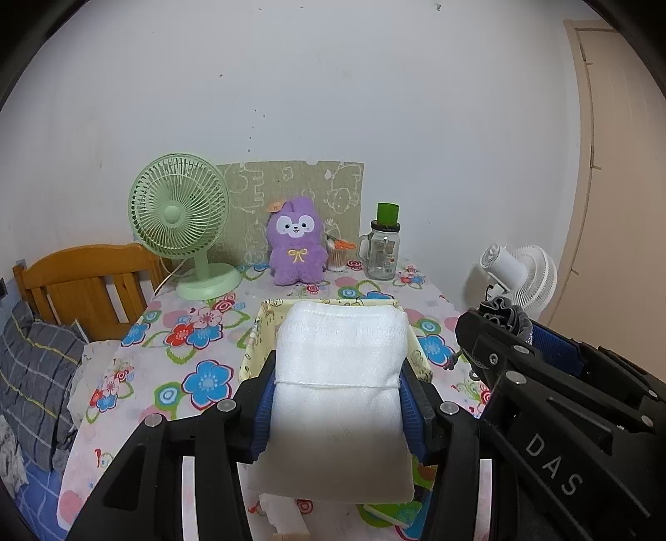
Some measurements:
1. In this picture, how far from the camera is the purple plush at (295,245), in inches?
22.3 in.
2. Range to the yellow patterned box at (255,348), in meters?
0.271 m.
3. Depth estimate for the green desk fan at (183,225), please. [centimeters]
39.8 cm.
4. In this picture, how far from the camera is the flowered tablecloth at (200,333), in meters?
0.416 m.
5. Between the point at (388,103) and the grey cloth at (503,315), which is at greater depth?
The point at (388,103).
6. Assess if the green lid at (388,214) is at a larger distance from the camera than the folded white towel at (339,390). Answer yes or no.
Yes.
